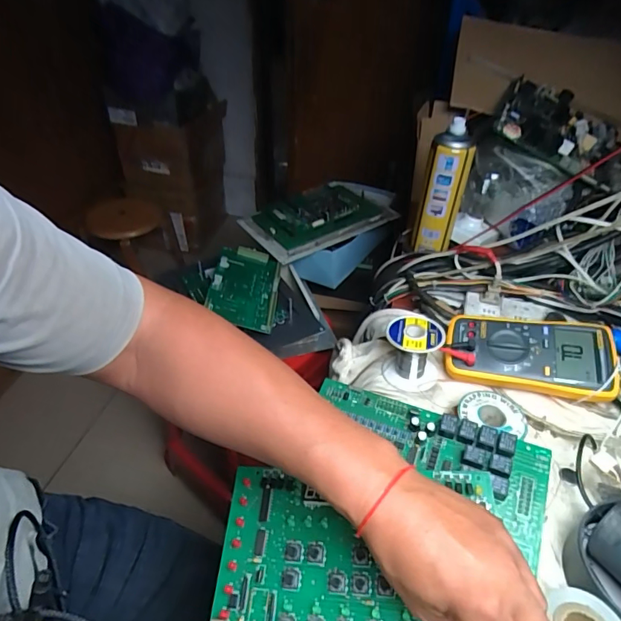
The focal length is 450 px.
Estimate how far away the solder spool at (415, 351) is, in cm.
52.3
